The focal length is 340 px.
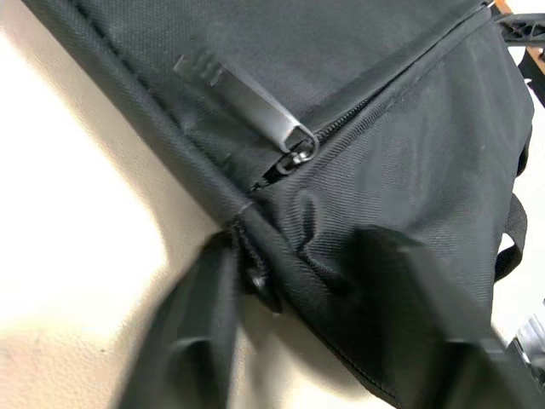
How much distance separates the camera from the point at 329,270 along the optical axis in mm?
85

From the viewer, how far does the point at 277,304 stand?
0.088 metres

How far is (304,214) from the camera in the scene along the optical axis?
0.086 m

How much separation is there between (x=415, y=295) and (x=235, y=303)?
0.038 m

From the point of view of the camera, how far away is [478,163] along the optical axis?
0.140 metres

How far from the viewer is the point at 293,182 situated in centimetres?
8.6

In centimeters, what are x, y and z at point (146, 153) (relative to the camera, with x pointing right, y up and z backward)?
(-3.8, 1.5, -10.0)

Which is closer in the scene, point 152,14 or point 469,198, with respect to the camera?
point 152,14

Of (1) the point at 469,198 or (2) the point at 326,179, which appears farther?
(1) the point at 469,198

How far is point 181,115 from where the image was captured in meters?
0.083

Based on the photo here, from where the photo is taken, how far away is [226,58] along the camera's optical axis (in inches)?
3.47

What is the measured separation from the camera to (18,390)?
7.0 centimetres

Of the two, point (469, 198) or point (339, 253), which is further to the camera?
point (469, 198)

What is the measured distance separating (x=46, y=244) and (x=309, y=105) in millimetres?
79

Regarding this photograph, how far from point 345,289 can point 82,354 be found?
2.59 inches

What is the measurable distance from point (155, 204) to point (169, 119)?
0.028 metres

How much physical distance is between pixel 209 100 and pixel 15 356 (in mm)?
73

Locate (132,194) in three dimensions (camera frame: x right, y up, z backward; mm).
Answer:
(-40, 3, -95)

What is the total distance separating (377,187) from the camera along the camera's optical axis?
107mm

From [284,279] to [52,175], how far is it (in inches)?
2.59

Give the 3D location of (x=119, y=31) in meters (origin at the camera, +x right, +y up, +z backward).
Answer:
(-0.037, 0.042, -0.081)
